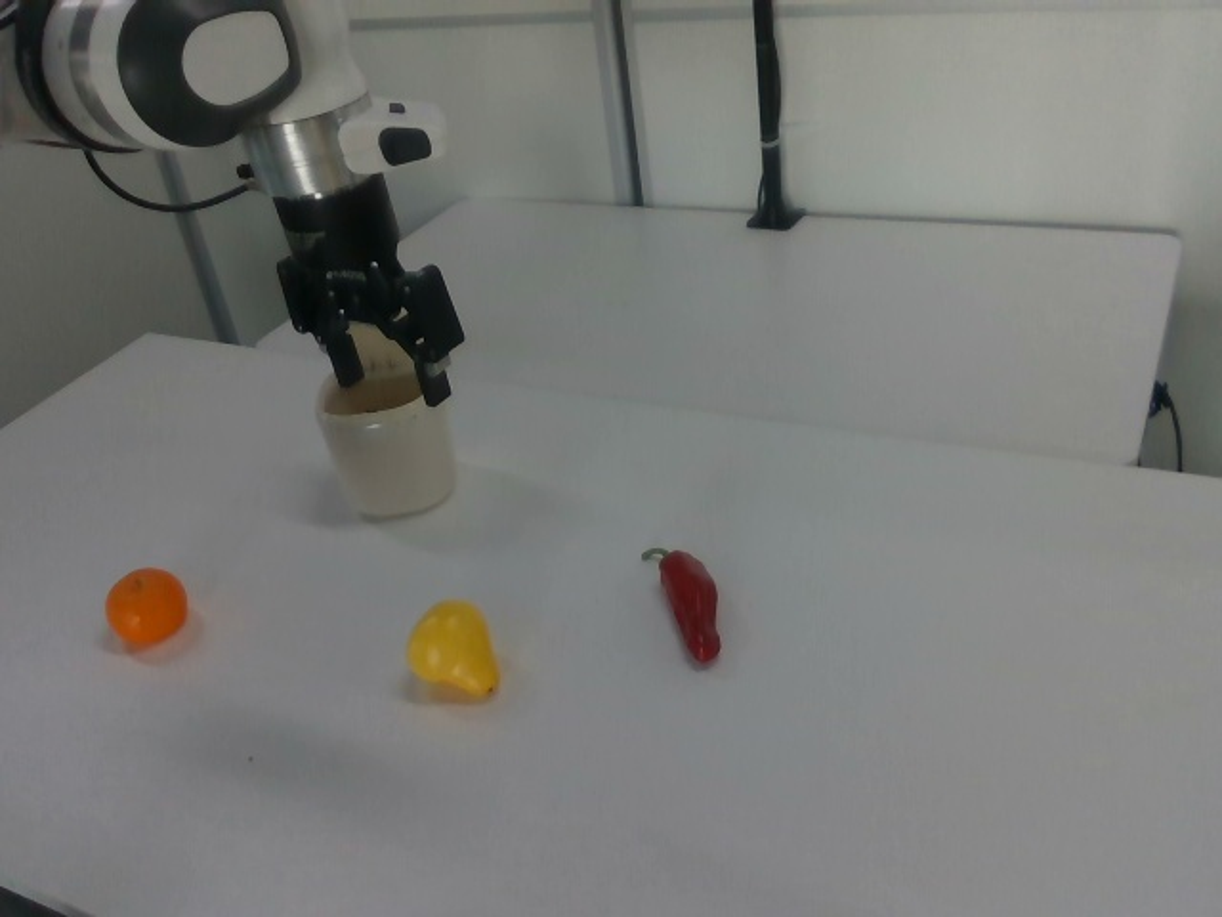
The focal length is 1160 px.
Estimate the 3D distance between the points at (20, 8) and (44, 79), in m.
0.052
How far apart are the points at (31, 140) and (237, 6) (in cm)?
16.3
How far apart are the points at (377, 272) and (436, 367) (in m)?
0.078
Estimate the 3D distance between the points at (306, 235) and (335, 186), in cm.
3.9
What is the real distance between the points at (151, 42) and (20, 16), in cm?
11.2
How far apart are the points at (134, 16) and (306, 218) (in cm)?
17.1
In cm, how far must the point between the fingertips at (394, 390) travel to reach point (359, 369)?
4.4
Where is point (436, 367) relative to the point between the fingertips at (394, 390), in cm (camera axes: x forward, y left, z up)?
-4.9, -3.9, 1.3
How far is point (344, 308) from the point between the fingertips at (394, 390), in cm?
7.4
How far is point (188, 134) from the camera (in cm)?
64.7
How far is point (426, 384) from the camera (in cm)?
82.3
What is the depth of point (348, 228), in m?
0.762
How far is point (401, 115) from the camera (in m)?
0.744
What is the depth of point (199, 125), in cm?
64.5
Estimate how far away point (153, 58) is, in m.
0.616
